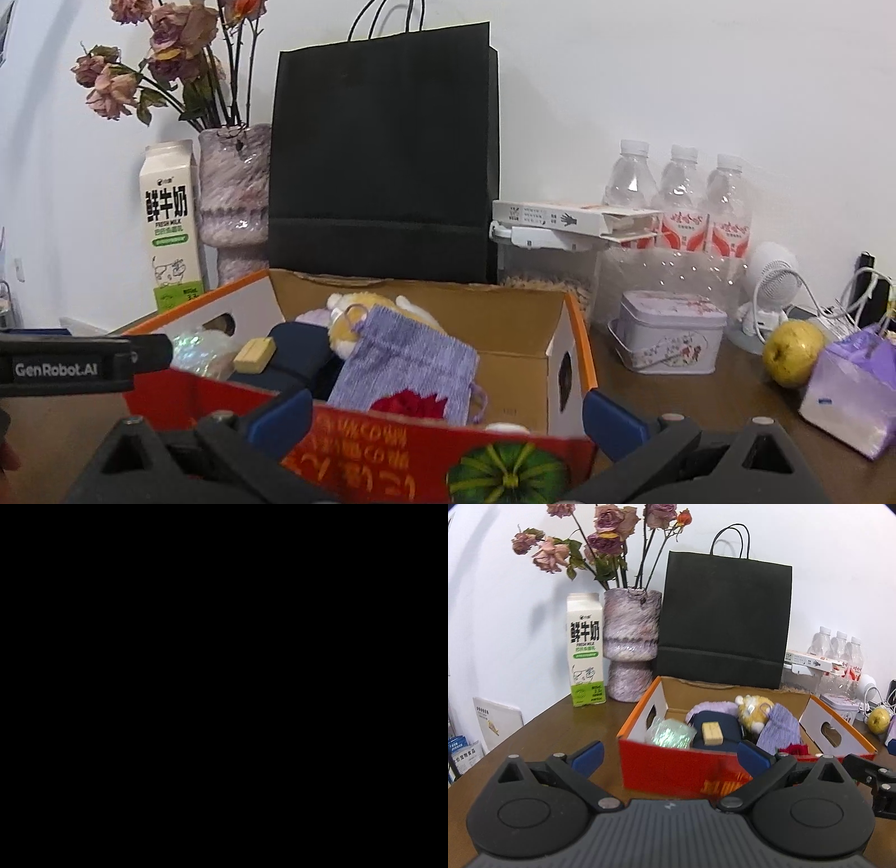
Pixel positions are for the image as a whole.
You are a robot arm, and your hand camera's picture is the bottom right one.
A grasp on the small tan block @ <711, 734> requires a jaw opening of about 24 mm.
Of the box @ <672, 767> and the brown table @ <560, 728>, nearest the camera position is the box.
